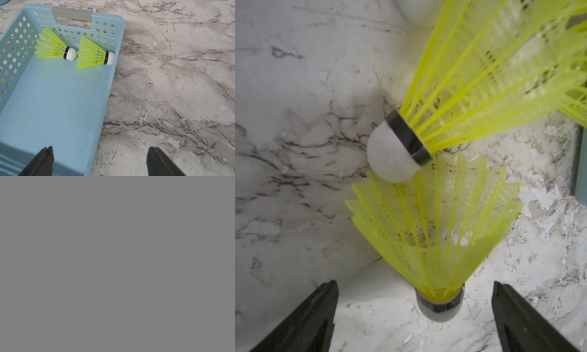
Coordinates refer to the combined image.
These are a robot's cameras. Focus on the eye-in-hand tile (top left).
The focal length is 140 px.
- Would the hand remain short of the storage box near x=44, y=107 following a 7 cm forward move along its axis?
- yes
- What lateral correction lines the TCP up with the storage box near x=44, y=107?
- left by 10.0 cm
